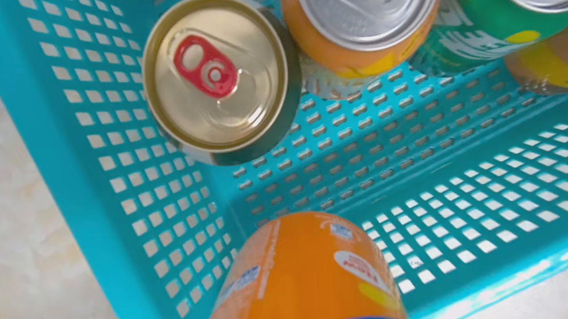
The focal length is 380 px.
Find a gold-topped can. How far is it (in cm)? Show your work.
Pixel: (222, 80)
Endpoints: (143, 79), (301, 79)
Apparent size = 301 - 143 = 158 px
True size ≈ 5.9 cm
Distance from the camera = focal length * true size / apparent size = 380 * 5.9 / 158 = 14.2 cm
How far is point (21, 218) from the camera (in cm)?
26.0
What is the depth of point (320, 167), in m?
0.256
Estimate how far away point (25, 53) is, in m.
0.151
